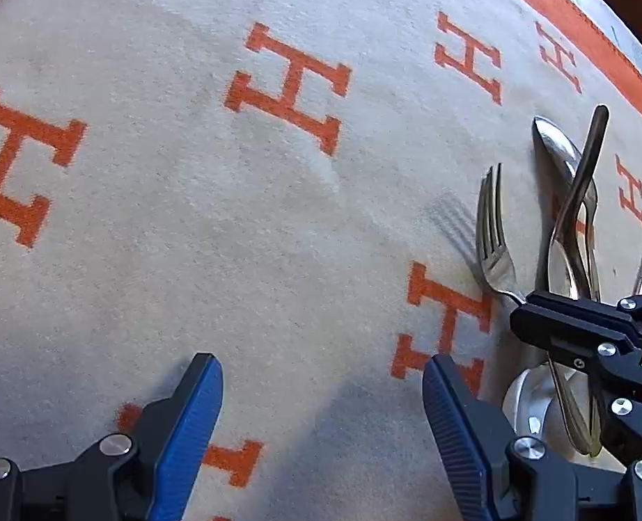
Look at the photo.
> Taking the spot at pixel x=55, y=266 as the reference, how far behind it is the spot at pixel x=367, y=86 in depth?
about 0.06 m
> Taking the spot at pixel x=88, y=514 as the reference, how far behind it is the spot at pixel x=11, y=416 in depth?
about 0.04 m
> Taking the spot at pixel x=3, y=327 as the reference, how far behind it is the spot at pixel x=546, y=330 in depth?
about 0.05 m
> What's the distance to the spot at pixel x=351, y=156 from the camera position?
about 0.16 m
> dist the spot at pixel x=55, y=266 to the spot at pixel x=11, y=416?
about 0.05 m
